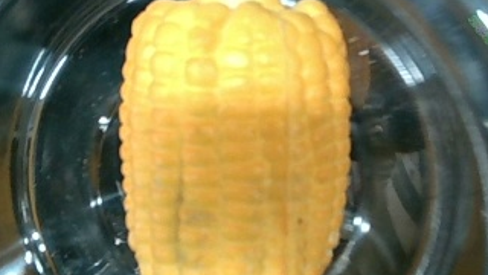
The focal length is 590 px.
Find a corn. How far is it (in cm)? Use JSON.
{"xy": [235, 158], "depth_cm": 11.7}
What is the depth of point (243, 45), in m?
0.118
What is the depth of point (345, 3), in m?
0.205
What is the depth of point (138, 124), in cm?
11.9
